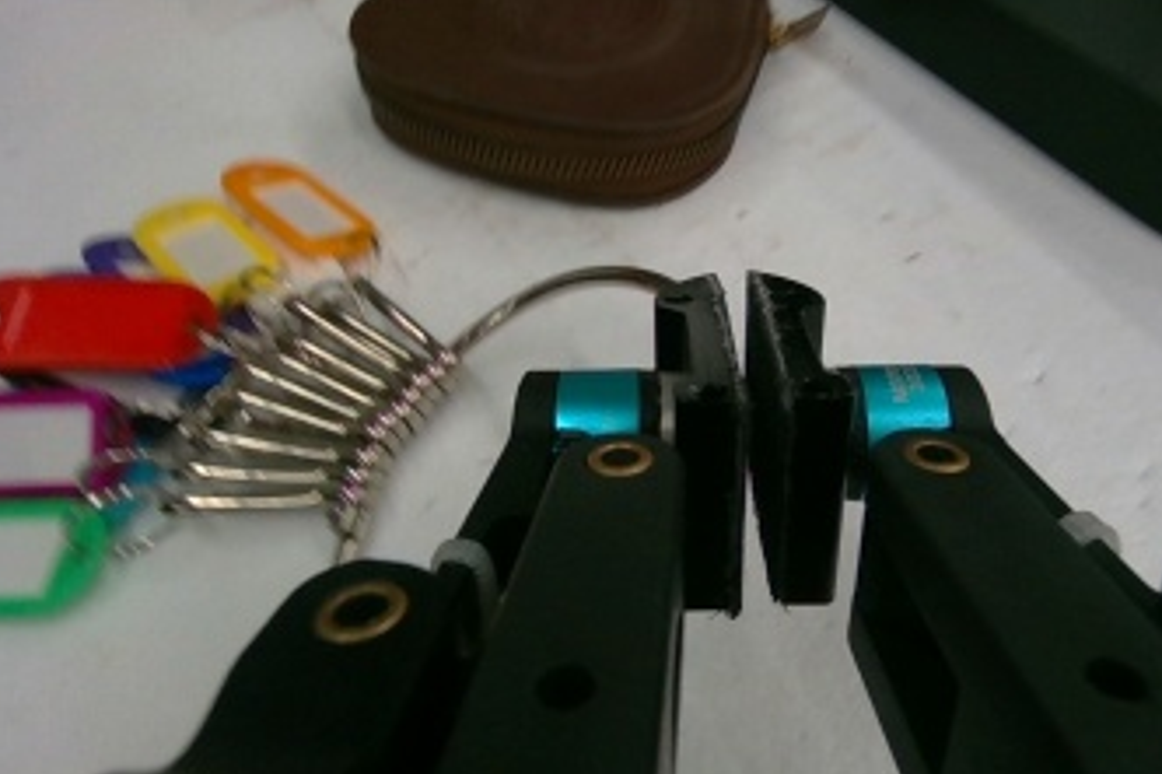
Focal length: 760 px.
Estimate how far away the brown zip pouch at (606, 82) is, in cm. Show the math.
Physical span: about 10.1 cm
Endpoints: (362, 82), (754, 82)
Span in the image = 754 - 362 = 392 px
Depth = focal length * physical span / span in the image = 760 * 10.1 / 392 = 19.6 cm
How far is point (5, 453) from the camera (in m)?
0.15
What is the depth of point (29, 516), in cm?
14.9
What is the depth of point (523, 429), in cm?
9.1
